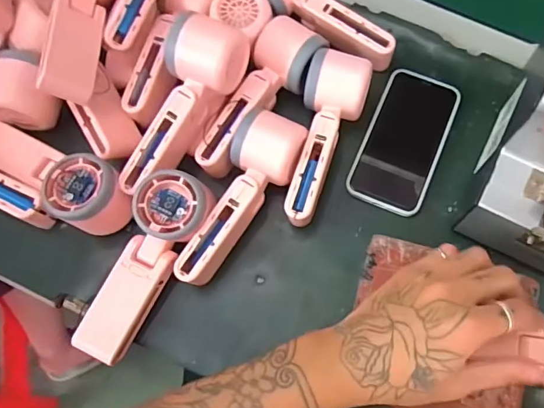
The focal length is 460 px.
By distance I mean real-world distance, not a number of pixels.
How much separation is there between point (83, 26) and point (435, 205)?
1.173ft

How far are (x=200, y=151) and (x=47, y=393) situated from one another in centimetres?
89.7

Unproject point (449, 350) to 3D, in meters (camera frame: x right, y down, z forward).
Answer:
(0.113, 0.093, 0.273)

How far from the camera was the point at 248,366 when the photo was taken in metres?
0.324

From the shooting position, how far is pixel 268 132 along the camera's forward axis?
0.413 m

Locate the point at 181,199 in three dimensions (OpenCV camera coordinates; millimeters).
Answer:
(-72, -3, 400)

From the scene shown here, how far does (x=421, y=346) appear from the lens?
0.279 metres

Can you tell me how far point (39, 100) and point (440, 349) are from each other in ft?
1.345

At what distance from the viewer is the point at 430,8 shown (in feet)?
1.557

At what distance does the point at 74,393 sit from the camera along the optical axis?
1.120 metres

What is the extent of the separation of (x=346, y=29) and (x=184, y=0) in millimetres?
159

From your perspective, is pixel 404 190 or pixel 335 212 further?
pixel 404 190

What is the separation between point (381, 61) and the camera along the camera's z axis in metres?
0.446

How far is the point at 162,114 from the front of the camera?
0.409 meters

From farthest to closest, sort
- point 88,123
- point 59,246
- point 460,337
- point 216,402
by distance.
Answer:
point 59,246, point 88,123, point 216,402, point 460,337

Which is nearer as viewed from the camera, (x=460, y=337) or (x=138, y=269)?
(x=460, y=337)

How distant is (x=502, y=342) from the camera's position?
1.055ft

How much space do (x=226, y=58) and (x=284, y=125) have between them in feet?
0.240

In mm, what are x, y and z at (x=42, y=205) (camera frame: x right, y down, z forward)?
(-185, 3, 416)

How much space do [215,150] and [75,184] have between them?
11.7cm

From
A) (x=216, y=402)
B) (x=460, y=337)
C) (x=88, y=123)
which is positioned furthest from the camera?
(x=88, y=123)

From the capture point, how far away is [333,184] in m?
0.438

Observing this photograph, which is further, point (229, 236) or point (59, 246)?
point (59, 246)
